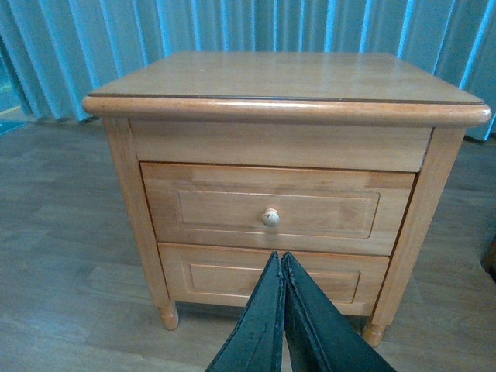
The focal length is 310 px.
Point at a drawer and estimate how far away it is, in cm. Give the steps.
Location: (331, 211)
Edge pixels: (148, 202), (402, 214)
Apparent size = √((402 - 148)² + (214 - 202)²) = 254 px
Actual size ≈ 36.6 cm
Depth = focal length × actual size / apparent size = 310 × 36.6 / 254 = 44.7 cm
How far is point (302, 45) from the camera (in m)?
1.401
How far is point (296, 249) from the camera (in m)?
0.486
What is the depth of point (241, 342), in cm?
6.3
